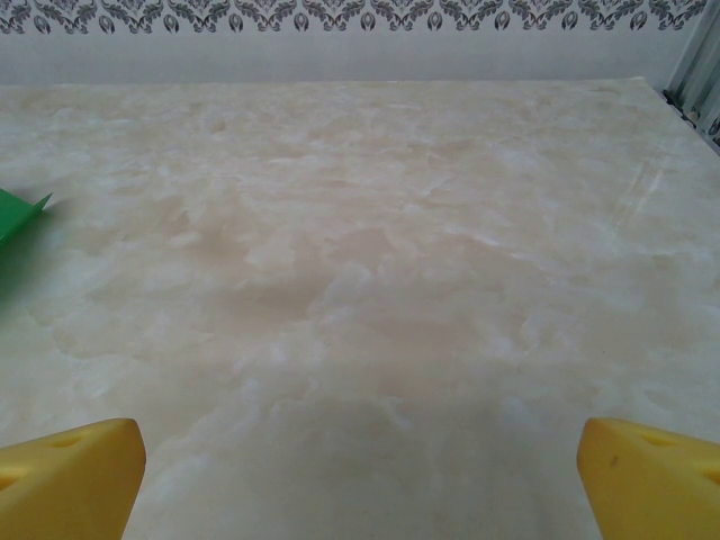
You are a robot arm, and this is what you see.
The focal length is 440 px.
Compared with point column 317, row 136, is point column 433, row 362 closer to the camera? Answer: Yes.
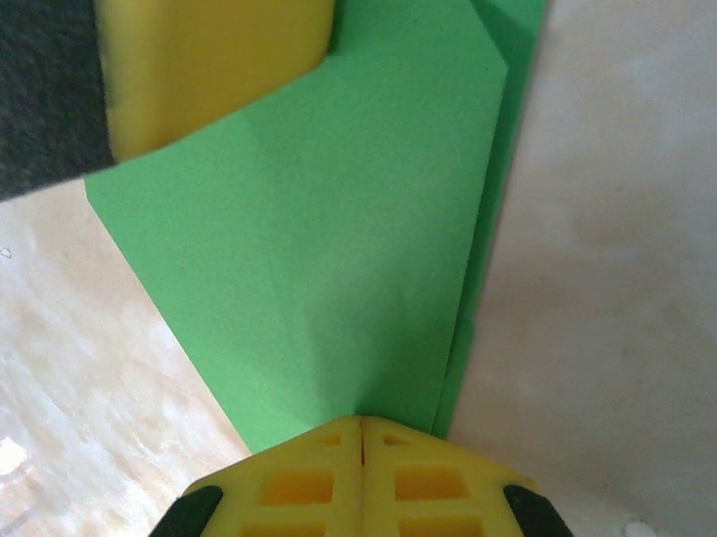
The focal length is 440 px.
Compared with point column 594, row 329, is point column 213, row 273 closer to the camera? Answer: No.
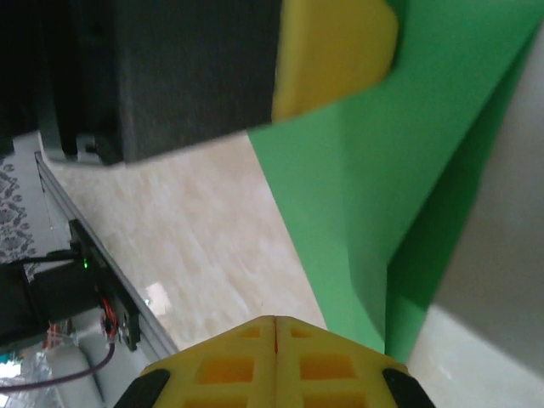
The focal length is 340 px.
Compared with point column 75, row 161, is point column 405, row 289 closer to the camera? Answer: No.
